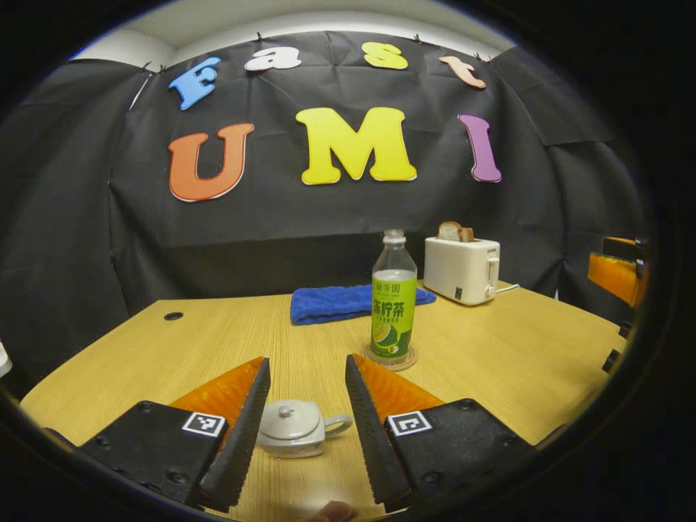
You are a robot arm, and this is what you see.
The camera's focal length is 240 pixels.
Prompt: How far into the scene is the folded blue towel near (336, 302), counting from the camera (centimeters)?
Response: about 49 centimeters

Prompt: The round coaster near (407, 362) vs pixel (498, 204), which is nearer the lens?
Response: the round coaster near (407, 362)

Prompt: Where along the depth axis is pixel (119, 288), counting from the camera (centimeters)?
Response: about 48 centimeters

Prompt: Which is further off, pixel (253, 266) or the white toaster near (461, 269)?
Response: pixel (253, 266)

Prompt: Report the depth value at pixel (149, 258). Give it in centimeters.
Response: about 54 centimeters

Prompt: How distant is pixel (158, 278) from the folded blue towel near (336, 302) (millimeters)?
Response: about 583 millimeters

